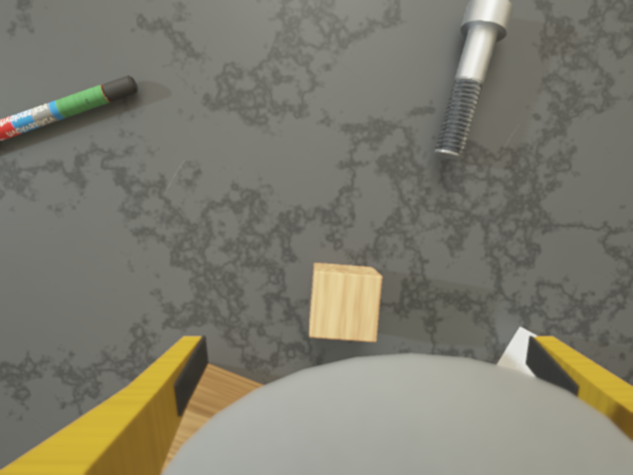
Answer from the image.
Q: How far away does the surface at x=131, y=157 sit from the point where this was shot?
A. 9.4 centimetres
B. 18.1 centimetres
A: B.
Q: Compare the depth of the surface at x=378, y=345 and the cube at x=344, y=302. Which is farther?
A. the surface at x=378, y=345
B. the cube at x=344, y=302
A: A.
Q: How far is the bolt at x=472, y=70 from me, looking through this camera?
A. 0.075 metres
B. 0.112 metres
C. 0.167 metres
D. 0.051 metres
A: C.
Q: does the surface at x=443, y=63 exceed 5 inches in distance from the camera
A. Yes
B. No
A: A.
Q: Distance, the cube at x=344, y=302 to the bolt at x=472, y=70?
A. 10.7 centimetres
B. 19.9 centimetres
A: A.
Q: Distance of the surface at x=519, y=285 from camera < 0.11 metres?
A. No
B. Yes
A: A.
